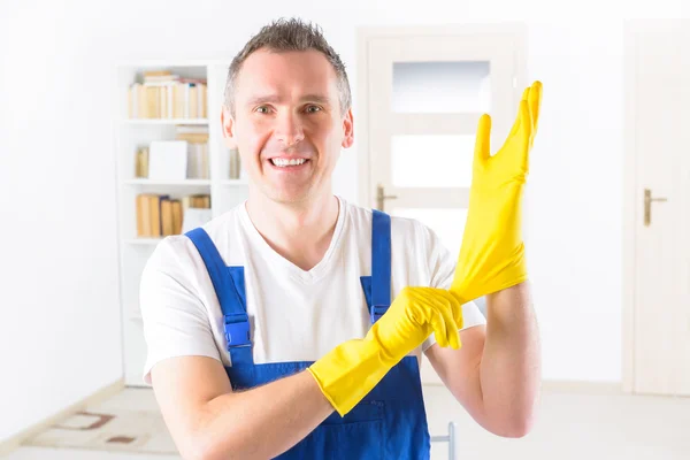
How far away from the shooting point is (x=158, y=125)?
174 inches

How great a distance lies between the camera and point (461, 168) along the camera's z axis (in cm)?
428

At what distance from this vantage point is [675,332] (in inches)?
164

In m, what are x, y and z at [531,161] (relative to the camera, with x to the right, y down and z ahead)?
(1.05, -0.38, 4.15)

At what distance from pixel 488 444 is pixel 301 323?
248cm

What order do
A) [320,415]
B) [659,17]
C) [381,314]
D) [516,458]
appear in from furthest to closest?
[659,17], [516,458], [381,314], [320,415]

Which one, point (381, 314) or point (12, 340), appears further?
point (12, 340)

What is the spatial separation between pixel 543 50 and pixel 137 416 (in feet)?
9.64

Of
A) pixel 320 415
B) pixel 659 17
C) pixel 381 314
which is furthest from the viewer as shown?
pixel 659 17

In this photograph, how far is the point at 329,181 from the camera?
125 cm

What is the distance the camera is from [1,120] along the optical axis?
3328mm

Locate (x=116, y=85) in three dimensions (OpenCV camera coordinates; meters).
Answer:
(-1.30, -0.82, 4.22)

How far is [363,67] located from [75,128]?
1.62 meters

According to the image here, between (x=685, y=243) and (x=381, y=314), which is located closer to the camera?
(x=381, y=314)

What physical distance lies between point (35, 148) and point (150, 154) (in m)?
0.81

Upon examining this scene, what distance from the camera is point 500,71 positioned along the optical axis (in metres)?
4.19

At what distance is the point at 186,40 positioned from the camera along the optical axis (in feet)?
14.3

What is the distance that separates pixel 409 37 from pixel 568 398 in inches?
87.6

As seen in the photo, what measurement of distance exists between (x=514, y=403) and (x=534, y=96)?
0.46 meters

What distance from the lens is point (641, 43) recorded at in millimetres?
4027

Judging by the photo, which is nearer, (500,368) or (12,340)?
(500,368)

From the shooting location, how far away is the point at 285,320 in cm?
119

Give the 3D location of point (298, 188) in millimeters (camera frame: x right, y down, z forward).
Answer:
(-74, -67, 1179)
